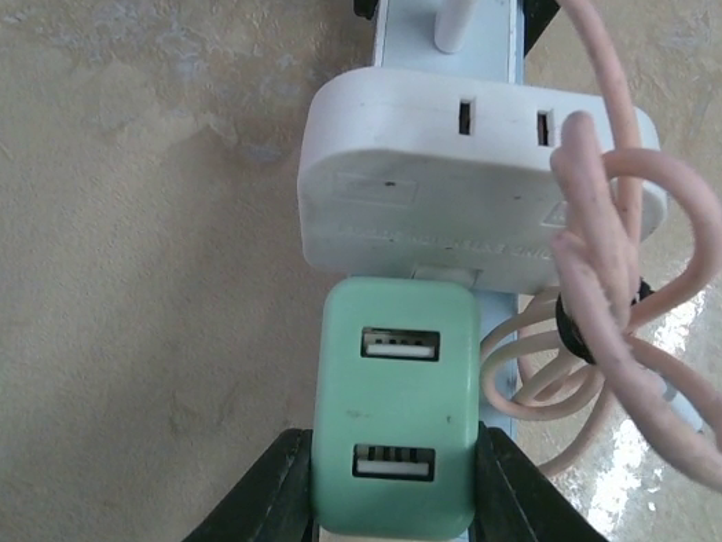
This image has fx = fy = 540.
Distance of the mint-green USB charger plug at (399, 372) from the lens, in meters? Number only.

0.085

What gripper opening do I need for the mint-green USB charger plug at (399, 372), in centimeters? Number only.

2.5

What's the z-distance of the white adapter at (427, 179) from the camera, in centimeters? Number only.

8.8

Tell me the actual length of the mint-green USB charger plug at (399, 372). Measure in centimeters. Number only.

4.0

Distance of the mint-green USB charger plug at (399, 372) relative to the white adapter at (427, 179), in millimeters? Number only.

31

